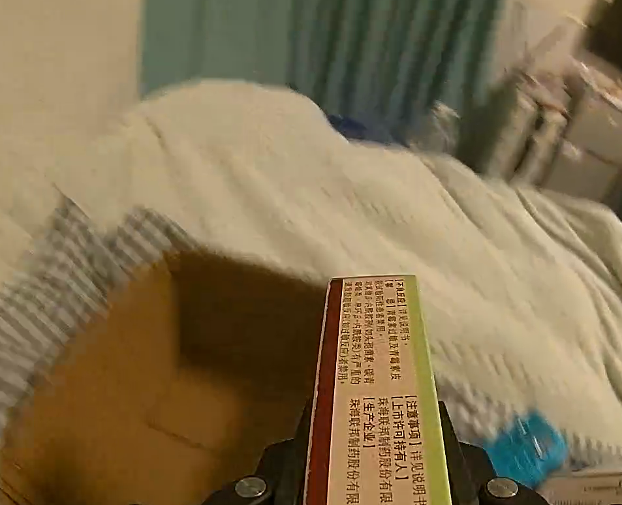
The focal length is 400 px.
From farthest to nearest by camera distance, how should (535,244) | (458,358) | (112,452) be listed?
(535,244)
(458,358)
(112,452)

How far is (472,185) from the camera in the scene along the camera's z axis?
0.727 meters

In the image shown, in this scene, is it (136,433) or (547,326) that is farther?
(547,326)

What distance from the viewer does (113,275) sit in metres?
0.439

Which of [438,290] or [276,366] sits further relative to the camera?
[438,290]

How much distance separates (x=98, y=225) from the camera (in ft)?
1.593

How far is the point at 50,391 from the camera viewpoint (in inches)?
9.09

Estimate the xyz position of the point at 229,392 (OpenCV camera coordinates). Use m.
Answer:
(-0.082, 0.133, 0.370)

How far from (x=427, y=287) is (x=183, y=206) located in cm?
35.6

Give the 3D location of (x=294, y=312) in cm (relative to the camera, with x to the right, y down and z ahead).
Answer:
(-1.4, 5.0, 33.9)

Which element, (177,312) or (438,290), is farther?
(438,290)

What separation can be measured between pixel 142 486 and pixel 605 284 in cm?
73.5

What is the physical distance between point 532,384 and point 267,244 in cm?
38.9

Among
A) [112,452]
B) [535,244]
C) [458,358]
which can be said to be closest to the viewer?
[112,452]

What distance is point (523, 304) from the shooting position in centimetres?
51.7

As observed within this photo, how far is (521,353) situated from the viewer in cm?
45.1

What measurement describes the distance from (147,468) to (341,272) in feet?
1.089

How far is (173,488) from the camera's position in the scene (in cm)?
29.4

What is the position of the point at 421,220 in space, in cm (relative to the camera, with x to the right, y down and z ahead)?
(17.4, -5.3, 62.6)

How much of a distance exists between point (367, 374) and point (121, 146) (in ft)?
2.168

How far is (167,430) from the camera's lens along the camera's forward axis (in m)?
0.334

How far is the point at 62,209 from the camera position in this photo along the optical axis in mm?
481

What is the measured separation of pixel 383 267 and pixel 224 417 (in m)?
0.299
